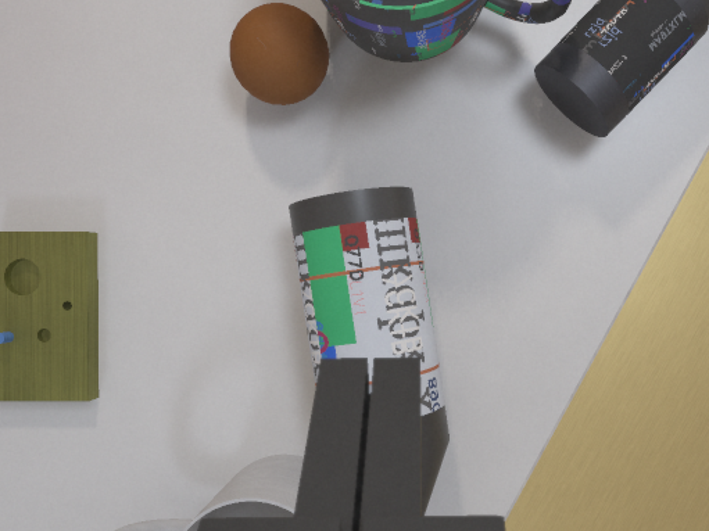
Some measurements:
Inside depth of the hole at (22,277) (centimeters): 0.6
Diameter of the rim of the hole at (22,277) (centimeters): 2.0
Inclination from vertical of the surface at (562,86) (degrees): 0
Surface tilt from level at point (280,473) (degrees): 90
